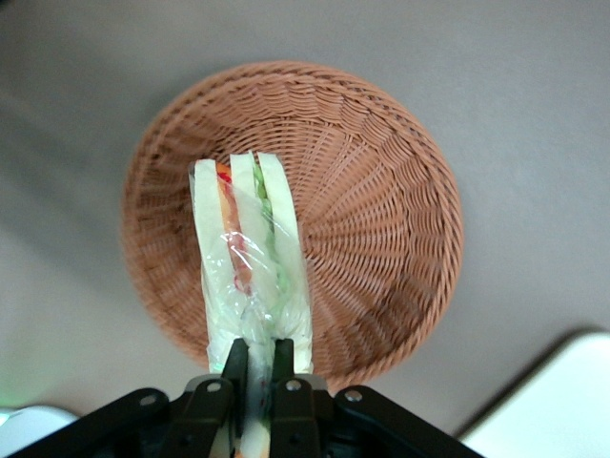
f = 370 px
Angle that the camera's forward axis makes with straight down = 19 degrees
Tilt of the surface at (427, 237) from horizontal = 63 degrees
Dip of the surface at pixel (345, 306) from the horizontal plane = 0 degrees
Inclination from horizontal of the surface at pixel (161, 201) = 57 degrees
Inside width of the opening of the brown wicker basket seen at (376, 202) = 11 inches
